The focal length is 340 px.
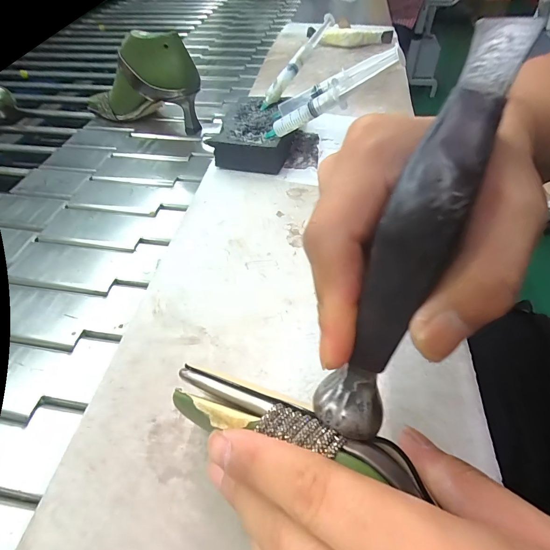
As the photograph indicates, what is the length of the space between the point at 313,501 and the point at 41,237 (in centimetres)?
43.8

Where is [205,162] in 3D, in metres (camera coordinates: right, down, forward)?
(-0.103, -0.167, 0.507)

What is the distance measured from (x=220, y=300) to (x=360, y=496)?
19.4cm

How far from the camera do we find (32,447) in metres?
0.257

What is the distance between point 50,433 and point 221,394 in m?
0.197

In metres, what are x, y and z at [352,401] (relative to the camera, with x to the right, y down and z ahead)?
(0.029, 0.048, 0.129)

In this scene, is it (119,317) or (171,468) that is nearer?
(171,468)

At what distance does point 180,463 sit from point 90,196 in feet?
1.311

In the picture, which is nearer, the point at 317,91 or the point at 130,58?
the point at 317,91

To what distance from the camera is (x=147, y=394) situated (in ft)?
0.735

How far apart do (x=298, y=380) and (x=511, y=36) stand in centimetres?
20.5

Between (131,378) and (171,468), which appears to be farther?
(131,378)

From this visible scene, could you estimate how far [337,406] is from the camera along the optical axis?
0.130m

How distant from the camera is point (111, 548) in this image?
173 millimetres

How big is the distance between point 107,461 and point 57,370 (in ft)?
0.450

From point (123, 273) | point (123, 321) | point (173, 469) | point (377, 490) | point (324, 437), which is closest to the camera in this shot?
point (377, 490)

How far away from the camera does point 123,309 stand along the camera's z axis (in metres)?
0.335

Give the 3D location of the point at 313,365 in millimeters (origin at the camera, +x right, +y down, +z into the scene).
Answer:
(27, 63, 237)

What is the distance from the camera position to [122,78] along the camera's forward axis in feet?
1.791

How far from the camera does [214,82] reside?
0.727 meters

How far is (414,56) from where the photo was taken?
82.56 inches

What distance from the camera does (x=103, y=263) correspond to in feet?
1.248

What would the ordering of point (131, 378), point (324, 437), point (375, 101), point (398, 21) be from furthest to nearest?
point (398, 21)
point (375, 101)
point (131, 378)
point (324, 437)
